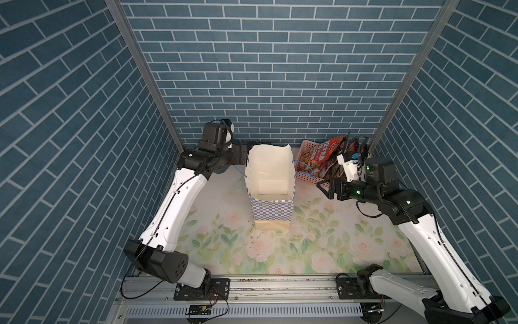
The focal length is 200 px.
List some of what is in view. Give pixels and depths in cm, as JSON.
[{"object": "aluminium corner frame post", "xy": [149, 79], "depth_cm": 90.7}]
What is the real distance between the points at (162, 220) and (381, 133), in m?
1.200
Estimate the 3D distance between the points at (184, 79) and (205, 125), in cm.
55.9
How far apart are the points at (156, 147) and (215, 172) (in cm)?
31.8
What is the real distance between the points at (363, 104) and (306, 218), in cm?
66.0
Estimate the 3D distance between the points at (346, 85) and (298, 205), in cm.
62.9
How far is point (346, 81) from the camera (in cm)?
95.0
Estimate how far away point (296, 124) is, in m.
1.143
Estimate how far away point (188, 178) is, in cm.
45.9
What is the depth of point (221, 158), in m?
0.574
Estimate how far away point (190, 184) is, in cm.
45.8
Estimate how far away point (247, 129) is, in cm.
117.2
